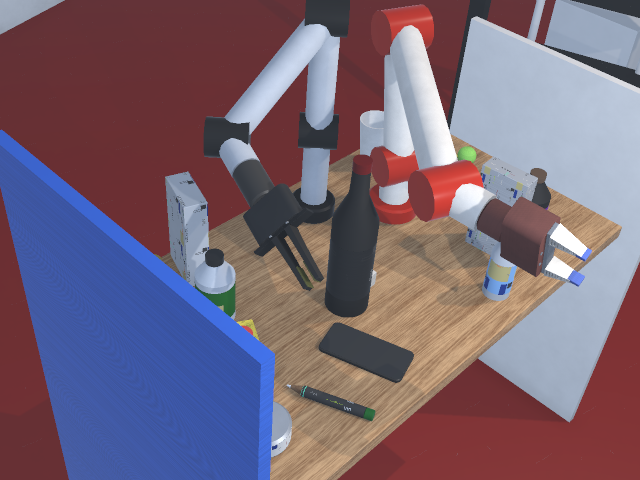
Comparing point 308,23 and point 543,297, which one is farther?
point 543,297

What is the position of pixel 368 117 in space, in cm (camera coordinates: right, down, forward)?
(10.0, -25.3, 171.4)

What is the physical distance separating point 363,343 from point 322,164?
0.357m

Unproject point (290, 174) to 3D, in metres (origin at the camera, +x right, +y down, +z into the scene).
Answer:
(-0.107, -0.238, 3.016)

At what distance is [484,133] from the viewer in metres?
2.012

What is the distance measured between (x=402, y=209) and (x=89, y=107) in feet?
6.684

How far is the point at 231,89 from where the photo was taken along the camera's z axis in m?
3.439

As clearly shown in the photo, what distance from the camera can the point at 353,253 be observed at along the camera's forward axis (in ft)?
4.330

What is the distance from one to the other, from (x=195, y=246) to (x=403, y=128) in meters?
0.435

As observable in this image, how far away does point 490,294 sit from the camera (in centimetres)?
146.6

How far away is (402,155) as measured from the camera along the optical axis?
153.6 centimetres

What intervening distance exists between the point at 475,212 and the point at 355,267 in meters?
0.245

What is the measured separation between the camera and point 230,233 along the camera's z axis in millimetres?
1563

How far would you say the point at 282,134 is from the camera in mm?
3210

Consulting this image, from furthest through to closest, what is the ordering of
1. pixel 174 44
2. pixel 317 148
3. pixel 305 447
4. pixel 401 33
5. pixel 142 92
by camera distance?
pixel 174 44 → pixel 142 92 → pixel 317 148 → pixel 401 33 → pixel 305 447

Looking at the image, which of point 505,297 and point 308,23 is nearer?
point 308,23

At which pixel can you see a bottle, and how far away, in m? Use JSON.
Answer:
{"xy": [498, 276], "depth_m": 1.434}

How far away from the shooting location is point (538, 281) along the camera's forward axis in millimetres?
1515
